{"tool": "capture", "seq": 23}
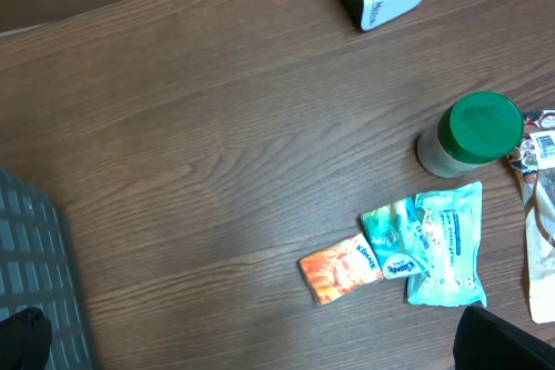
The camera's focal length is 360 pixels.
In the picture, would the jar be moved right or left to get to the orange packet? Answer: left
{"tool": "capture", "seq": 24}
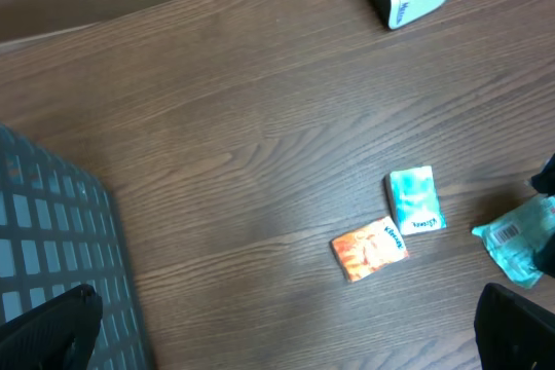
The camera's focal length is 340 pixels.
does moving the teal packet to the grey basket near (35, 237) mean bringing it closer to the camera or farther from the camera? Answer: closer
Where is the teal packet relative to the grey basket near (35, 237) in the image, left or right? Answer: right
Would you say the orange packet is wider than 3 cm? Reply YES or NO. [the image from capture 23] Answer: YES
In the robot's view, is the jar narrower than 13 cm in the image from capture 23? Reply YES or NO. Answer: YES
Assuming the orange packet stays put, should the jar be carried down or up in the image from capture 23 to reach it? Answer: down
